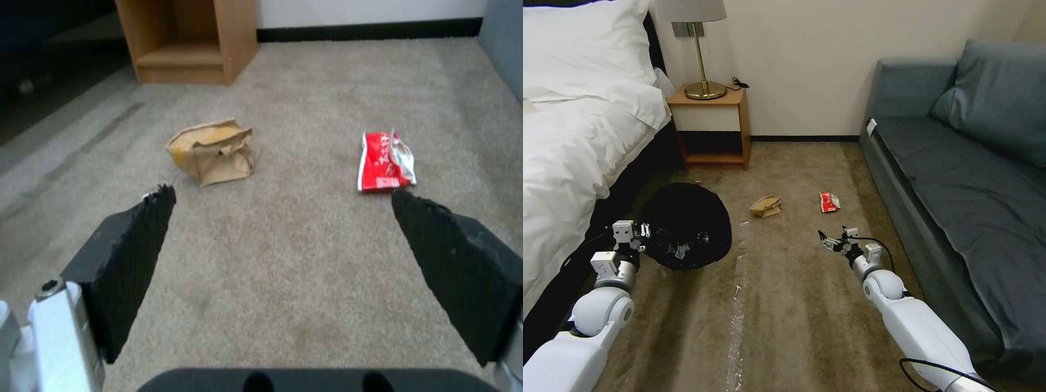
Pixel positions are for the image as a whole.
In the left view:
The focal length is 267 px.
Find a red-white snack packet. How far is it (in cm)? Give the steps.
Pixel: (384, 161)
Edge pixels: (360, 162), (414, 160)
Span in the image = √((414 − 360)² + (162 − 160)²) = 54 px
Actual span ≈ 10.3 cm
Depth = focal length × actual span / span in the image = 267 × 10.3 / 54 = 50.9 cm
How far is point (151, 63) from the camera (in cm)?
101.5
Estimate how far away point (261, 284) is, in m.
0.405
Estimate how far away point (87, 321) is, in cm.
7.1
